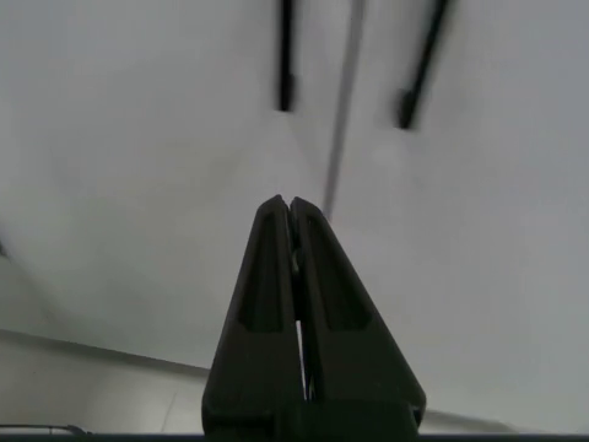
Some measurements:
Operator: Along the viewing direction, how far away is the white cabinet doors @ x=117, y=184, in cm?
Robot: 37.1cm
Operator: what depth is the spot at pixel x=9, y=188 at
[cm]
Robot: 39.3cm
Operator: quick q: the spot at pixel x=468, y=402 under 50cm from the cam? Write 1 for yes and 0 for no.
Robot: 0
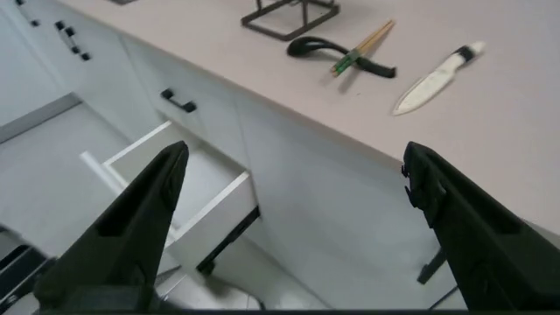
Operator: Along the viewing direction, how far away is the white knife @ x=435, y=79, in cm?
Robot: 35.7cm
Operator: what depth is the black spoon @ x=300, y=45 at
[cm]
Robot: 42.3cm
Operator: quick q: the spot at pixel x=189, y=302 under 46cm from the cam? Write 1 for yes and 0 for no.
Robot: 0
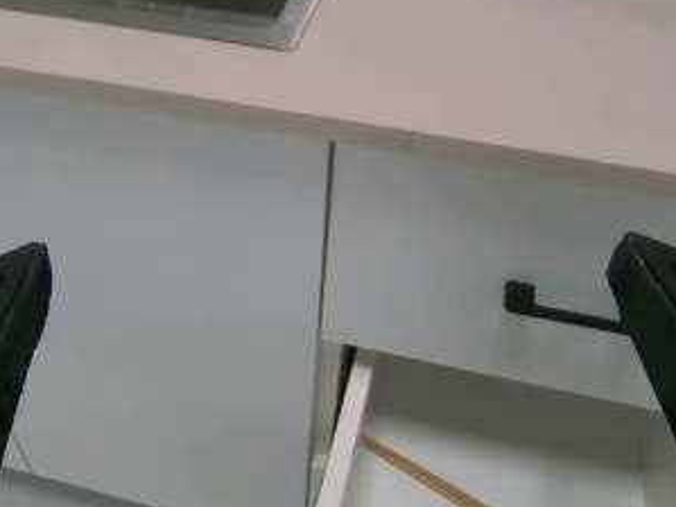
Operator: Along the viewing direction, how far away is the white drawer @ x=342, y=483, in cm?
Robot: 59.4cm
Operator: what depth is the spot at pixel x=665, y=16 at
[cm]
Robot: 60.2cm
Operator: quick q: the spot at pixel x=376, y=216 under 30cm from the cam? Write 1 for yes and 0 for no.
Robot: 0
